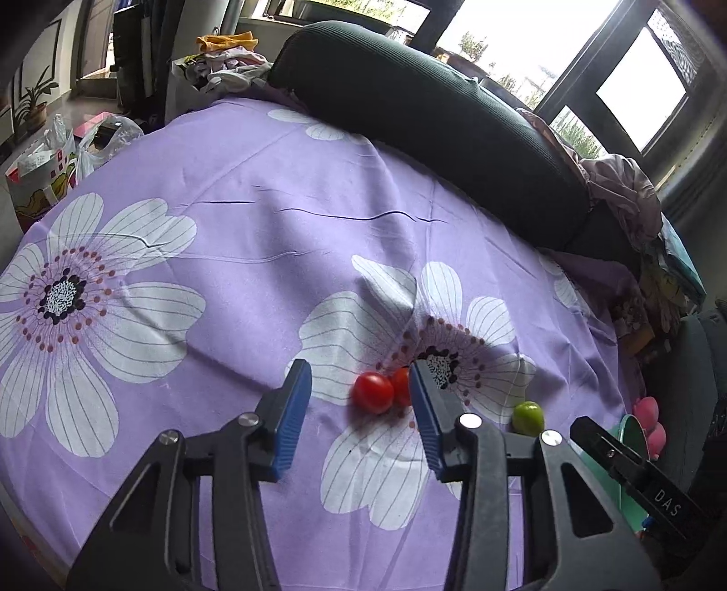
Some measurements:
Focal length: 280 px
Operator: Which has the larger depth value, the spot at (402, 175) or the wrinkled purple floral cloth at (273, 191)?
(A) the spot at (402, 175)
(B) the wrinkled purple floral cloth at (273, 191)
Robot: (A) the spot at (402, 175)
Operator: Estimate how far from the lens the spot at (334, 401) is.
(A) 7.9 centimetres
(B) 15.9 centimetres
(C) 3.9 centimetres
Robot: (B) 15.9 centimetres
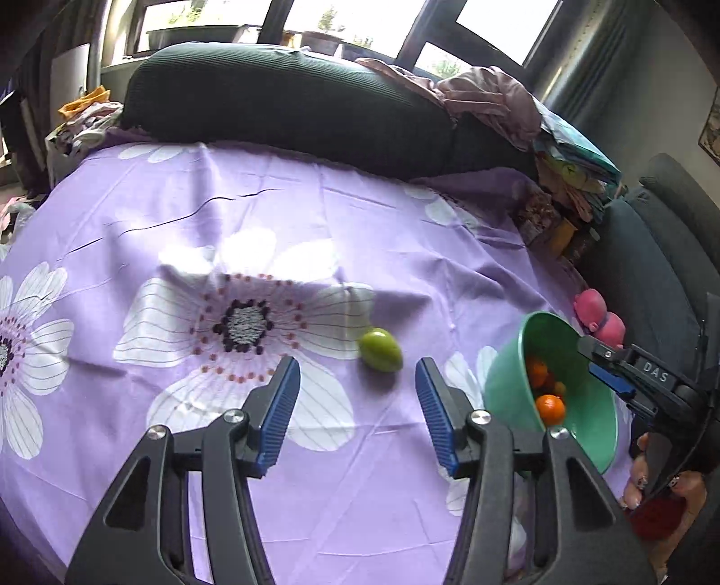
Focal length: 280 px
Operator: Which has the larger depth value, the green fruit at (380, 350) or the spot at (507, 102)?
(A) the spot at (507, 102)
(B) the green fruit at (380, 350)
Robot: (A) the spot at (507, 102)
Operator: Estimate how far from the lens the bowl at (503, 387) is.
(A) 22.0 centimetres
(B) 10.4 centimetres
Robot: (A) 22.0 centimetres
